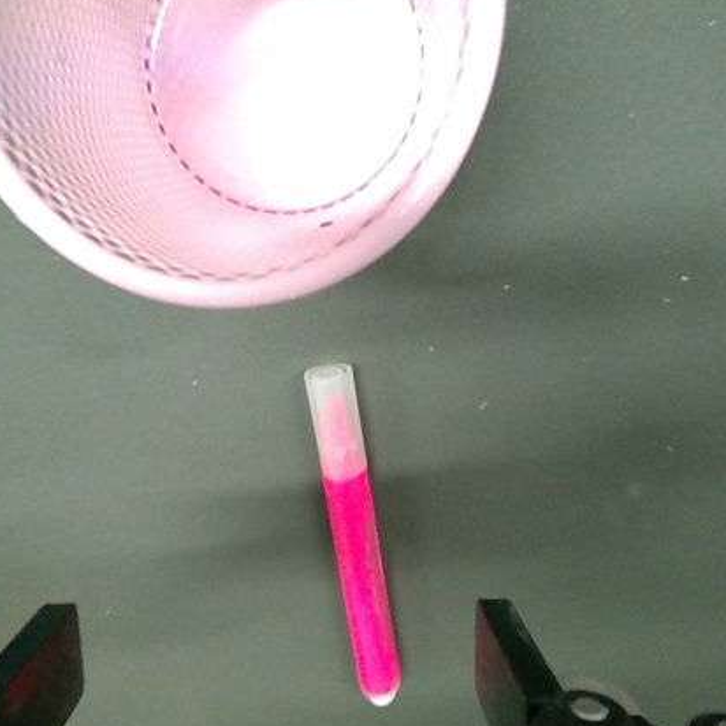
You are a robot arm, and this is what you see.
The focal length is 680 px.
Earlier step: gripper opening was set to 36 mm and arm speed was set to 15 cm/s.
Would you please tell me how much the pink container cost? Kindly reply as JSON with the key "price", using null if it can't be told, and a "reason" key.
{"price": null, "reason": "The price can't be told from the photo."}
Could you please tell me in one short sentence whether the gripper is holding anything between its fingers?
No, the gripper is not holding anything.
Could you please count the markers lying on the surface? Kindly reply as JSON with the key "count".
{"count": 1}
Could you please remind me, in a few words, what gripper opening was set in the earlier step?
It was 36 mm.
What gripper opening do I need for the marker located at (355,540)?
0.6 in
